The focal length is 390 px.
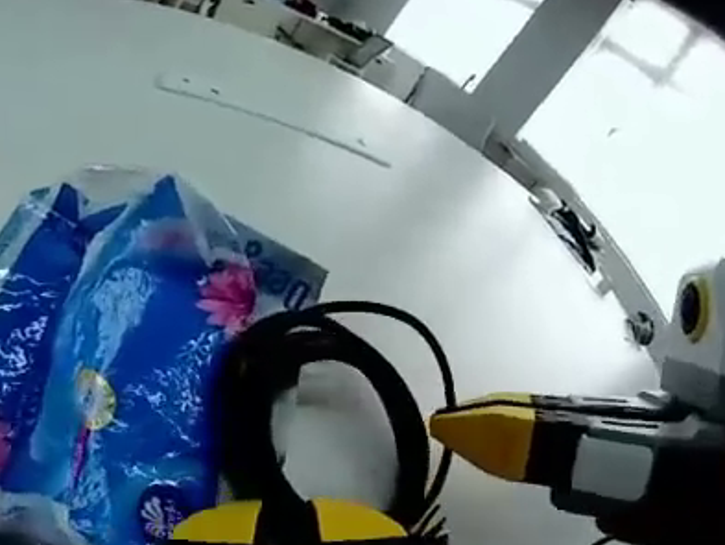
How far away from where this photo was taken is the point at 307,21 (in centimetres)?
283.6

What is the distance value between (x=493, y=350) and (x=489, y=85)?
127.75 inches

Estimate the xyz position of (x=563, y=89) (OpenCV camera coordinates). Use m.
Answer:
(1.554, -1.395, 2.408)

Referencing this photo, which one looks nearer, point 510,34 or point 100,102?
point 100,102

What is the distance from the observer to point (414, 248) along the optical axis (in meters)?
0.35

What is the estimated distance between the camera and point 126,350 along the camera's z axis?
10.9 cm

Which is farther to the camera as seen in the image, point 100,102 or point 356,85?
point 356,85

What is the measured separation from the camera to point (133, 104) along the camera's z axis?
0.851 ft

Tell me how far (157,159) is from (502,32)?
3677 mm

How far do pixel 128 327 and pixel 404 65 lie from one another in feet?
12.72

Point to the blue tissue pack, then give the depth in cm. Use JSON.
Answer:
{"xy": [83, 379], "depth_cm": 8.5}

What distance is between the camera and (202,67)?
15.98 inches

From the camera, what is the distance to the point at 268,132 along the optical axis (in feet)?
1.15

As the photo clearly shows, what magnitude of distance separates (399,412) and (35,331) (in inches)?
6.11

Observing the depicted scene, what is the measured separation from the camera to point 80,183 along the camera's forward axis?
0.12 m

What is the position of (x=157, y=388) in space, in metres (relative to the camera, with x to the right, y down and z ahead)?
(-0.066, 0.037, 0.110)

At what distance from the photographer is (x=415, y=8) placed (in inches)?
144.99

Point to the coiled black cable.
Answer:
(323, 416)

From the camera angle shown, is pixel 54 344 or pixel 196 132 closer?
pixel 54 344
